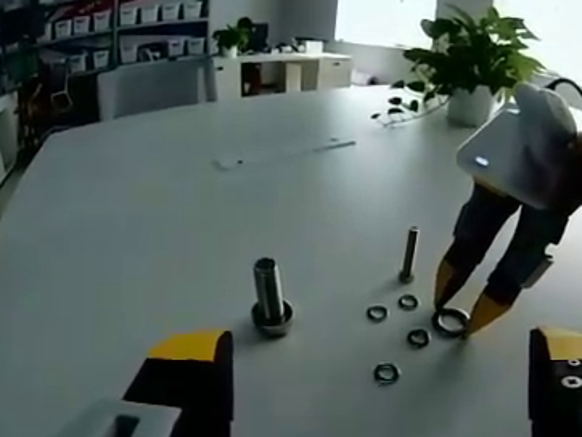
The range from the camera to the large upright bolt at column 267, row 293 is 0.257 m.
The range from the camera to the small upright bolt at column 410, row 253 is 0.308 m.
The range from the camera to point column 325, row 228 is 0.415 m.
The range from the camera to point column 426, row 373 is 0.228 m.
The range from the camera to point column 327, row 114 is 0.933 m.
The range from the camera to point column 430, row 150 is 0.668 m.
